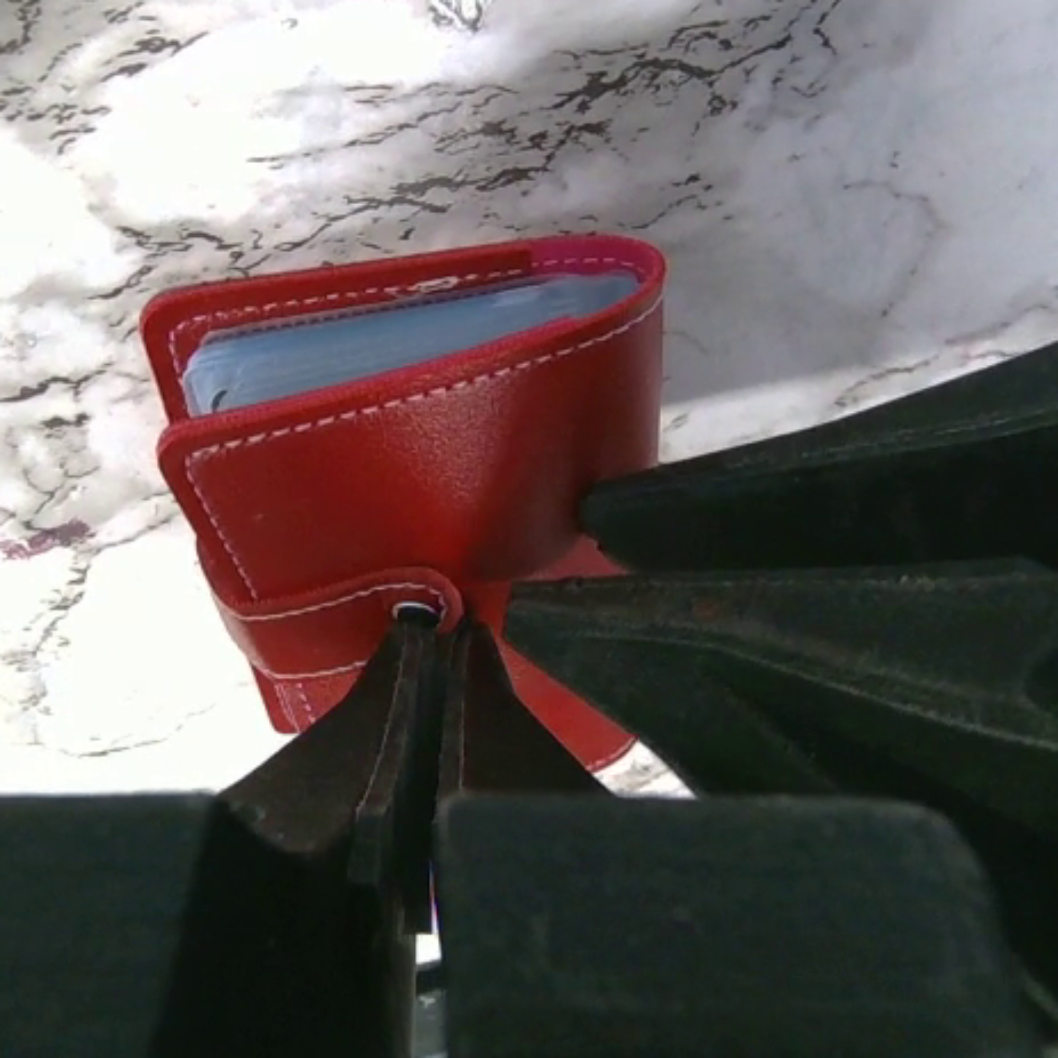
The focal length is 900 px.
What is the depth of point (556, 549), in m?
0.138
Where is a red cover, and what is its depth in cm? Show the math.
Pixel: (426, 481)
Endpoints: (185, 516), (654, 453)
Span in pixels = √((654 - 185)² + (516 - 453)²) = 473 px
Physical span ≈ 7.0 cm
Depth = focal length × physical span / span in pixels = 900 × 7.0 / 473 = 13.3 cm
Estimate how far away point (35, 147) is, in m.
0.107
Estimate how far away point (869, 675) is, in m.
0.081
